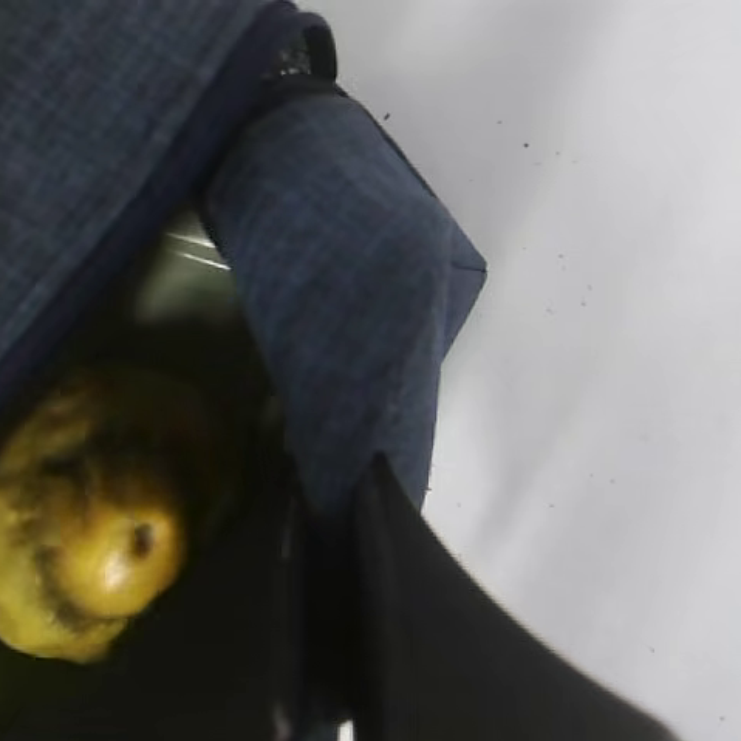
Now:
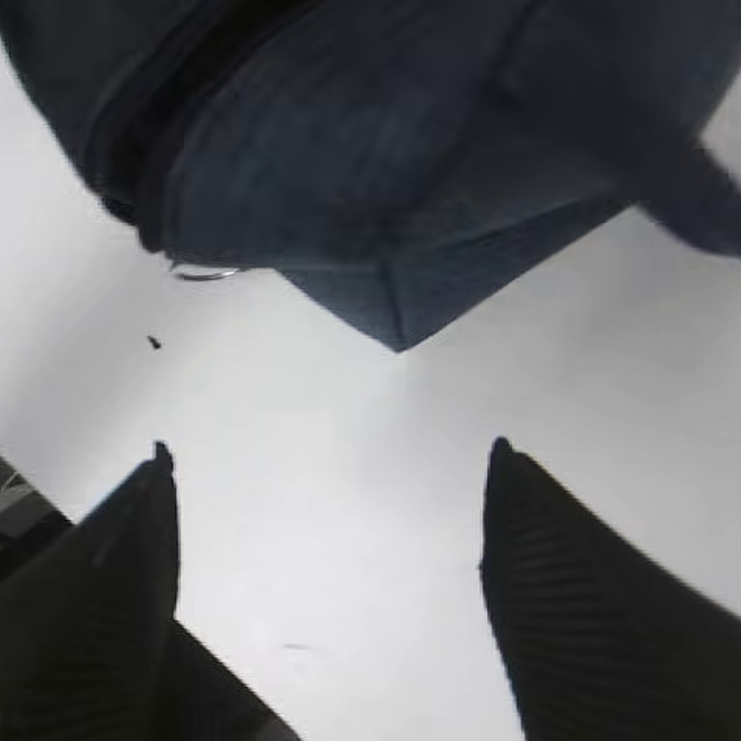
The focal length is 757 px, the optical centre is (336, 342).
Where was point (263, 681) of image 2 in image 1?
out of view
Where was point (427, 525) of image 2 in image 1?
out of view
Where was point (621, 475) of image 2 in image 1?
out of view
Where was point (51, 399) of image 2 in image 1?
out of view
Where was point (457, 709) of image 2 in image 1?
out of view
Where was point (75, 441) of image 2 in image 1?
out of view
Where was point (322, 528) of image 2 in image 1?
out of view
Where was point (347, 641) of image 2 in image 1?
out of view
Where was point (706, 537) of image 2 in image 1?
out of view
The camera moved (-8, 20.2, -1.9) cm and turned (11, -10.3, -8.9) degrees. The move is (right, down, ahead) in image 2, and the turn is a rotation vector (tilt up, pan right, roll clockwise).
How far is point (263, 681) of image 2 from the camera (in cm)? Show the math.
Match in image 1: out of view, so can't triangulate
Estimated depth ~ 29.1 cm
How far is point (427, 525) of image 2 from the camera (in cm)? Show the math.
Match in image 1: out of view, so can't triangulate
Estimated depth ~ 28.7 cm
